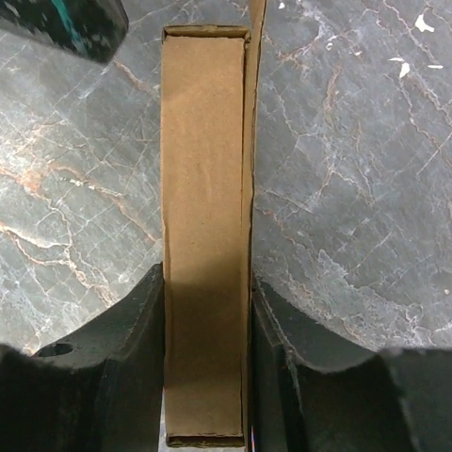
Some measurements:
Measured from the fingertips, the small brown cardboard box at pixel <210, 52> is 0.075 m away.
